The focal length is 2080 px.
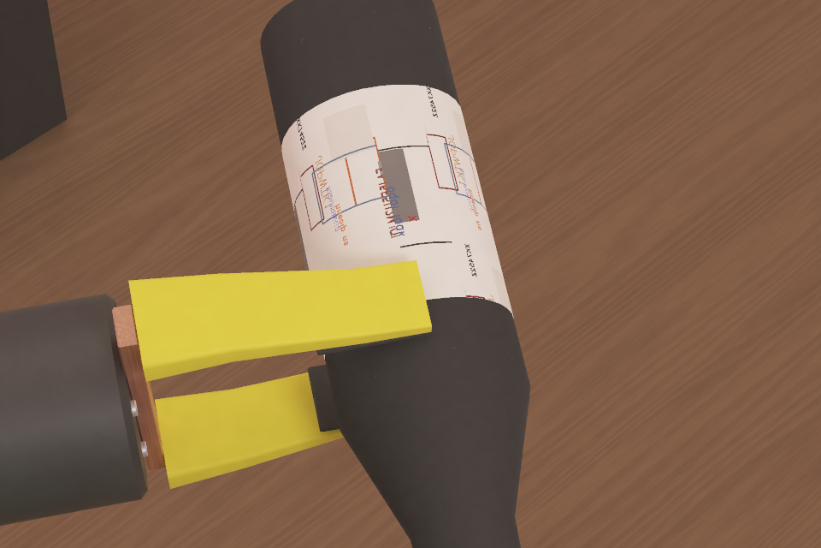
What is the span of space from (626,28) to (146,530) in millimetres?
827

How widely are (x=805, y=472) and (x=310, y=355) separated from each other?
0.499m

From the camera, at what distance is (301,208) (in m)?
0.656

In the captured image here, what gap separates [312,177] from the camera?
65.1 centimetres

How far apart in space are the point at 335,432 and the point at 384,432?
5.8 centimetres

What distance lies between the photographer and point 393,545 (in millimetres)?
1954

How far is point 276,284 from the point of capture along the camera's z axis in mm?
606

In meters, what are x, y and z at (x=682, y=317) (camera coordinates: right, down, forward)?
(0.277, 0.044, 2.123)

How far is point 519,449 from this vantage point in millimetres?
625

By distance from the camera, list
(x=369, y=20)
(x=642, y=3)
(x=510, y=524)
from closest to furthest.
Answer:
(x=510, y=524) < (x=369, y=20) < (x=642, y=3)

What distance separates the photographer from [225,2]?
2.386 meters

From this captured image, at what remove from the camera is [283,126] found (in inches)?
26.35

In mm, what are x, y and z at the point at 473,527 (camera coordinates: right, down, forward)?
(18, 73, 606)

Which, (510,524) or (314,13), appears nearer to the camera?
(510,524)

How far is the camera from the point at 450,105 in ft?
2.178

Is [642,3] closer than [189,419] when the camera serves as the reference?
No

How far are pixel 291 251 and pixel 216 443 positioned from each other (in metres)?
1.496

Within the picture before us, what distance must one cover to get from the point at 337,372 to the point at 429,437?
1.55 inches

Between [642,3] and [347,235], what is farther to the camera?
[642,3]

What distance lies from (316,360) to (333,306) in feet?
4.849

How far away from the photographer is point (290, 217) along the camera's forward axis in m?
2.194

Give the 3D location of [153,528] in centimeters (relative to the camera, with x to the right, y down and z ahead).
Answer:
(-24.2, 23.9, 196.0)

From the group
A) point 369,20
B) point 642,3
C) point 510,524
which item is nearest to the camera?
point 510,524
